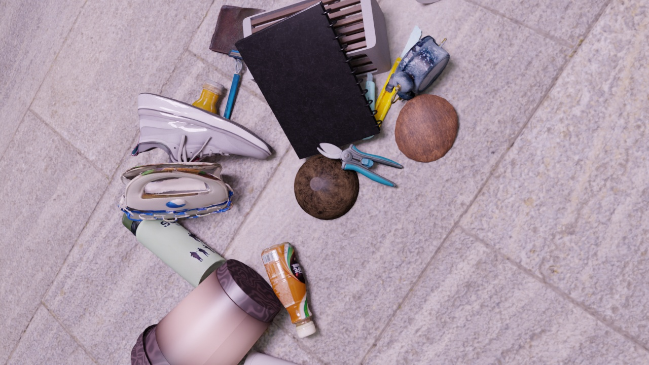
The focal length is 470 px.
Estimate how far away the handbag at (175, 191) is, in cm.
83.4
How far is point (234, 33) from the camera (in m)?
0.923
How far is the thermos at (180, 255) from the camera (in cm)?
91.8
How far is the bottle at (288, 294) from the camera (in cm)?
82.6
